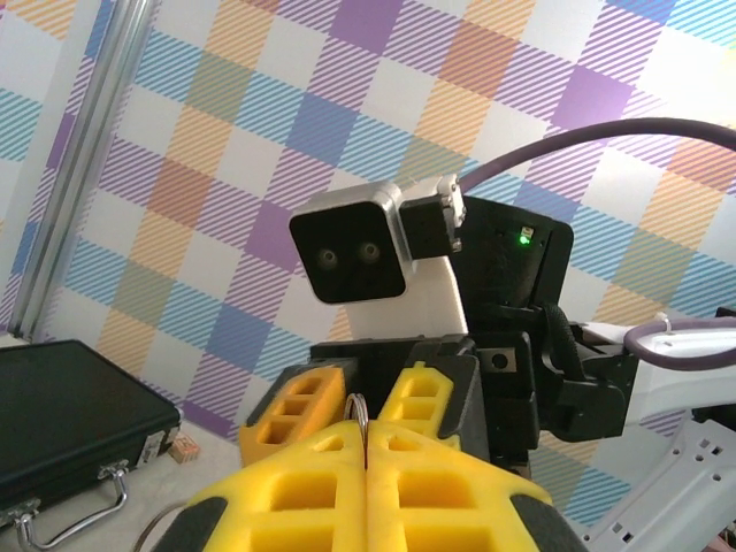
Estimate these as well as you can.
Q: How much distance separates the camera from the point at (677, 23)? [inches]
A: About 24.4 inches
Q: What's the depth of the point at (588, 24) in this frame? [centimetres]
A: About 63.0 centimetres
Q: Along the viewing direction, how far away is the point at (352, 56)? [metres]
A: About 0.670 metres
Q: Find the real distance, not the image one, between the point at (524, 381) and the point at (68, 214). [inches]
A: About 30.2 inches
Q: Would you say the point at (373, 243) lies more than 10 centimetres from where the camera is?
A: Yes
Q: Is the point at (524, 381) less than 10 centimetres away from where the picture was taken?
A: No
